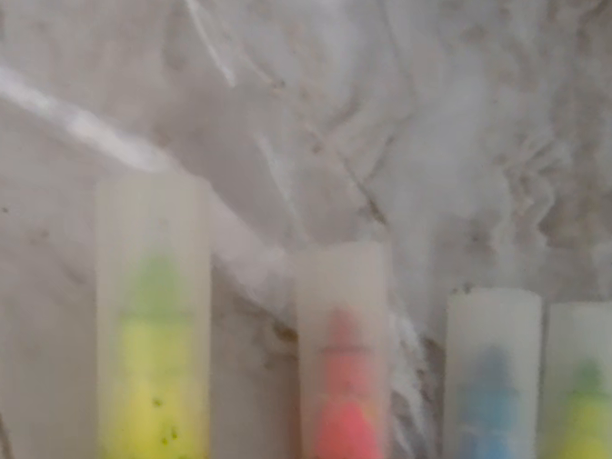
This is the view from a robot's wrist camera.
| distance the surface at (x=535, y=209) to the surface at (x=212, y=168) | 72 mm. |
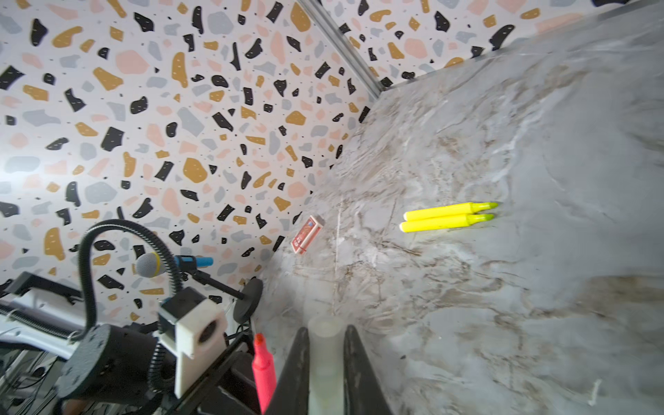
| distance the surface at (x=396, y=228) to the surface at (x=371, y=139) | 306 mm. |
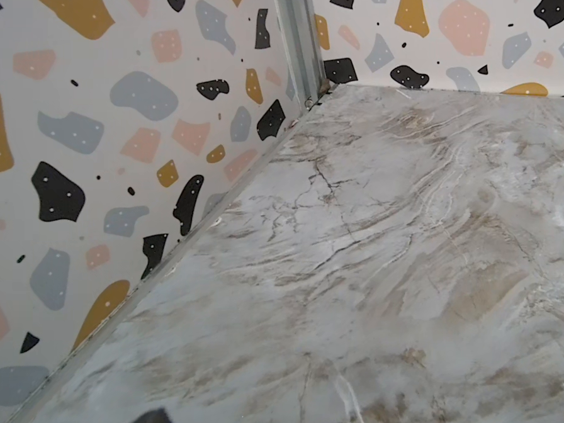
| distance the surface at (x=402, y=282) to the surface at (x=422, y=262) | 21 mm. |
